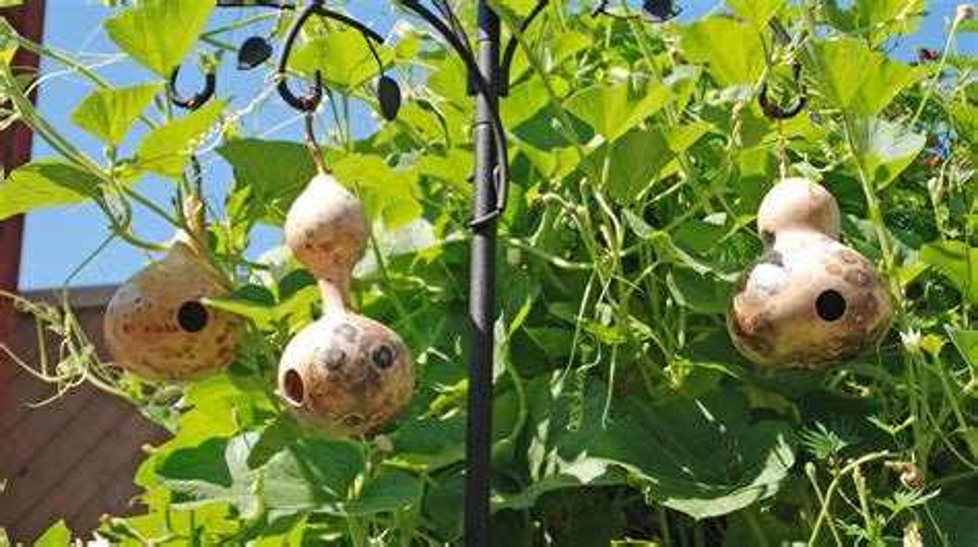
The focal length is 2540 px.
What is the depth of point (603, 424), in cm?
303.5
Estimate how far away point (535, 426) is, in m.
3.174
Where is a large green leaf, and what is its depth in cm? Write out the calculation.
Position in the image: (700, 453)
Endpoints: (595, 442), (793, 463)
Size in the image = sqrt((793 - 595)**2 + (463 - 442)**2) = 199 px
Physical size ~ 24.1 cm
Distance = focal length * physical size / size in the image = 2540 * 24.1 / 199 = 307.6 cm
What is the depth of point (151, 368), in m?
2.954
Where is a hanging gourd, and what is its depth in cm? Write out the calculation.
Position in the image: (341, 341)
Endpoints: (308, 114), (353, 432)
Size in the image = sqrt((353 - 308)**2 + (432 - 114)**2) = 321 px
Physical size ~ 34.8 cm
Distance = focal length * physical size / size in the image = 2540 * 34.8 / 321 = 275.4 cm
